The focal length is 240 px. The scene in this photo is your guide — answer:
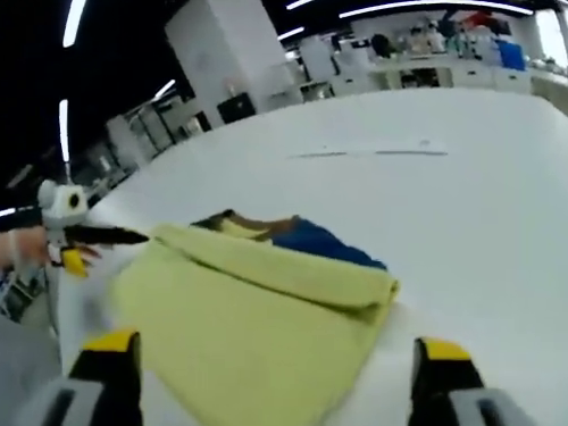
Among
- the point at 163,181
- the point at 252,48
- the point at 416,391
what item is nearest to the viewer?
the point at 416,391

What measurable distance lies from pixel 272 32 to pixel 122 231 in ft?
10.971

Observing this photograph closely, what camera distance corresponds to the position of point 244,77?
7.767 ft

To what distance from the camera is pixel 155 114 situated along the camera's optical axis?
5023 mm

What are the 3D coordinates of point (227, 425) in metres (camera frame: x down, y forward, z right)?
(0.145, 0.112, -0.037)

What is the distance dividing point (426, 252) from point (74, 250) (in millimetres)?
387

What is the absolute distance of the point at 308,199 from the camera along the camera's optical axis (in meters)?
0.323

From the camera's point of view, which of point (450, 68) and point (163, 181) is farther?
point (450, 68)

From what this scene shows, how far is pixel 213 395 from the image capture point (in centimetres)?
13.4

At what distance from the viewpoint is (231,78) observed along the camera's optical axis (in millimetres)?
2441

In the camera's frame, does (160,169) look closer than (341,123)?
No

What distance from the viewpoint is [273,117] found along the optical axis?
0.978m

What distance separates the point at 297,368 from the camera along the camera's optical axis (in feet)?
0.456

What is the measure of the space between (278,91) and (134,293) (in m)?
2.680

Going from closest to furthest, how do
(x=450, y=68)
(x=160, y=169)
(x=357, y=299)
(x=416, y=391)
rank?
(x=416, y=391)
(x=357, y=299)
(x=160, y=169)
(x=450, y=68)

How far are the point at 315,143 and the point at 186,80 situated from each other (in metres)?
3.151

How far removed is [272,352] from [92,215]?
1362 mm

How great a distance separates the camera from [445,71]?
1551mm

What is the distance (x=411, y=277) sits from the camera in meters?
0.169

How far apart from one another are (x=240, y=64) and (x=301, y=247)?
2720 millimetres

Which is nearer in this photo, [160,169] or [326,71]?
[160,169]

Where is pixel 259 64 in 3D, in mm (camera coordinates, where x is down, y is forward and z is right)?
(-1810, 2479, -273)

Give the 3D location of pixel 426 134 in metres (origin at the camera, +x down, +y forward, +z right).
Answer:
(-0.148, 0.369, 0.264)
